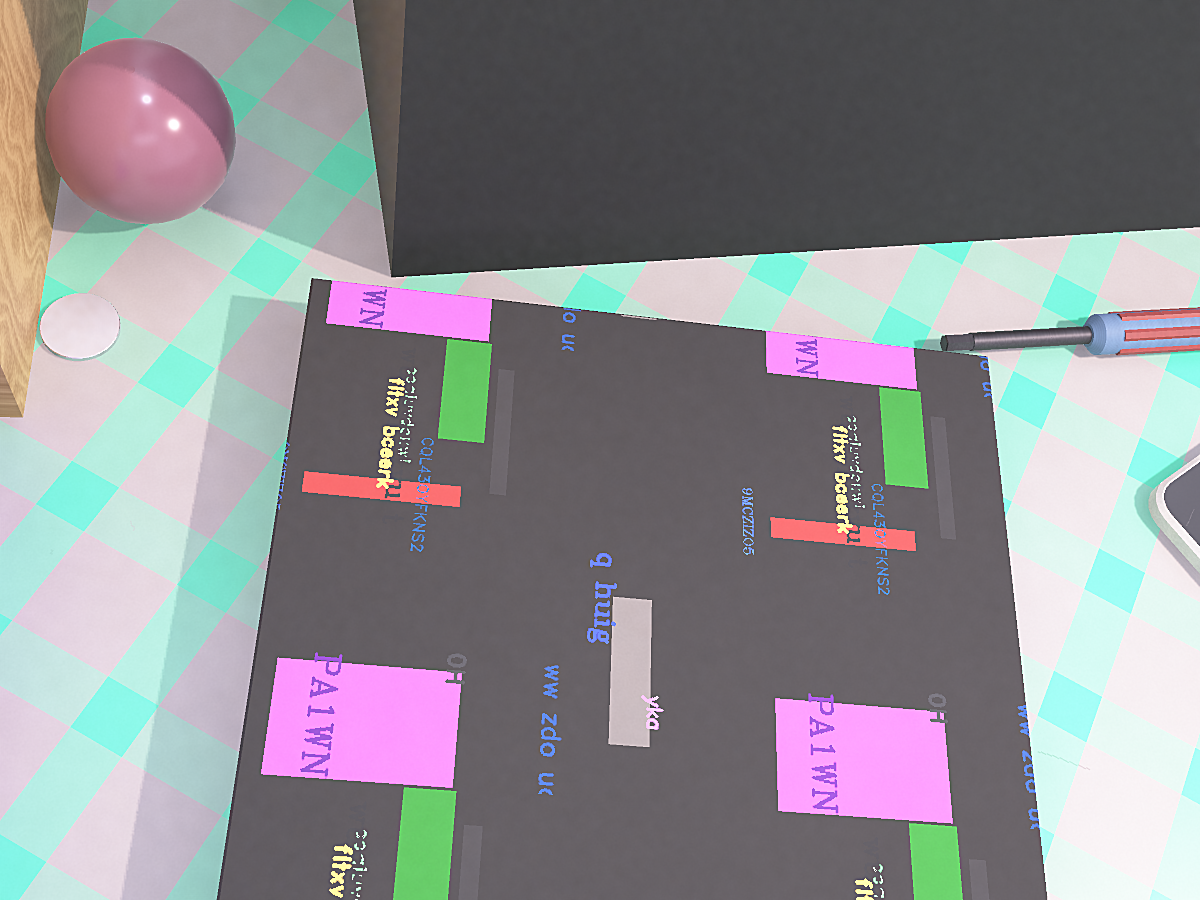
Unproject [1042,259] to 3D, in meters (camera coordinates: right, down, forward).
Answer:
(0.161, -0.070, 0.512)

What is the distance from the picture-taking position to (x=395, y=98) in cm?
39.9

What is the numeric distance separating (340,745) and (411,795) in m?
0.02

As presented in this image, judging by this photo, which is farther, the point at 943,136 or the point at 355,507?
the point at 943,136

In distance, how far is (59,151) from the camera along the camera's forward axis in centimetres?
42.0

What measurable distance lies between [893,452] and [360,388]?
164mm

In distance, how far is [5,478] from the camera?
41.1cm

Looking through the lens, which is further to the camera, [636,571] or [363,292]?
[363,292]

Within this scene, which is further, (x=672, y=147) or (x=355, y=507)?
(x=672, y=147)

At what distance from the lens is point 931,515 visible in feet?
1.39

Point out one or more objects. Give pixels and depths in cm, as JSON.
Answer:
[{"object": "coin", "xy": [80, 327], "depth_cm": 43.4}]

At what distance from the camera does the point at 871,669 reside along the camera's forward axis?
0.40m

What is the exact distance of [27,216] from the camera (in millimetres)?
418

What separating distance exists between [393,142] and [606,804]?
0.658ft

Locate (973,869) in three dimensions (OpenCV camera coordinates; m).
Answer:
(0.101, 0.113, 0.377)

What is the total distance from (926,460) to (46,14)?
1.001 ft

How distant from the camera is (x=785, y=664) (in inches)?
15.57

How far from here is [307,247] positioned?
463 millimetres
